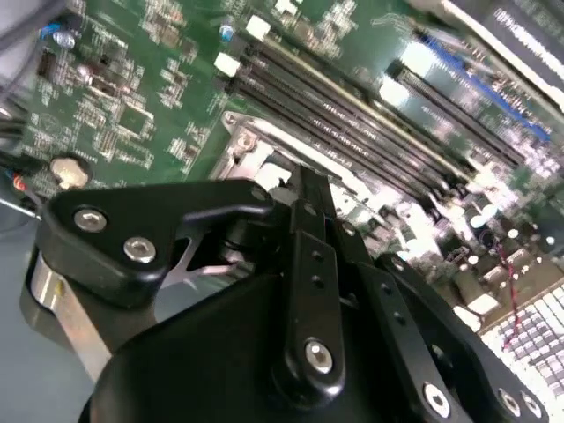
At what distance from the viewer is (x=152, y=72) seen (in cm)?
17.7

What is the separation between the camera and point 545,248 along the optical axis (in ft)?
0.72

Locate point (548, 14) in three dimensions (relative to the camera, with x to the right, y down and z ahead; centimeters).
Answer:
(12.0, -8.8, 15.6)

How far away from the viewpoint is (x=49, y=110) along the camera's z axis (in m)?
0.19

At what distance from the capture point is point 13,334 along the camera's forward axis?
0.30 m

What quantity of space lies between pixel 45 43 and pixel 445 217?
0.23m

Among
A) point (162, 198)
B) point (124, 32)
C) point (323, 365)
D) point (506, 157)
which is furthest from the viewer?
point (506, 157)

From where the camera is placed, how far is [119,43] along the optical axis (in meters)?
0.17

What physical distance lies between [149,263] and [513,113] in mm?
197

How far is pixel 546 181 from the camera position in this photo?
208 millimetres

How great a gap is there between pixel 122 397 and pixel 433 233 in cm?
22.0

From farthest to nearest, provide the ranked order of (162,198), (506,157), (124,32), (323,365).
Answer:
(506,157)
(124,32)
(162,198)
(323,365)

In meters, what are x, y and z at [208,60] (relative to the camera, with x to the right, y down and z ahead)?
(-0.036, -0.074, 0.173)

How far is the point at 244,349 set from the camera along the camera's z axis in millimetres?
66

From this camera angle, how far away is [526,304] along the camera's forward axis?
0.707 ft

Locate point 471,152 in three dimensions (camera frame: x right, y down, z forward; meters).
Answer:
(0.109, -0.033, 0.197)

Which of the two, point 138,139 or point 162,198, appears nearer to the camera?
point 162,198

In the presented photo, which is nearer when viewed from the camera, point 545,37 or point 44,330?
point 44,330

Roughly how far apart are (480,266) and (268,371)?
223 millimetres

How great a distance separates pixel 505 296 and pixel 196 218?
0.23m

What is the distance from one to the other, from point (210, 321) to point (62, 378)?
33.4 cm

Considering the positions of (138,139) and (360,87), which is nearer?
(360,87)

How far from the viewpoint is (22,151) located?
204mm
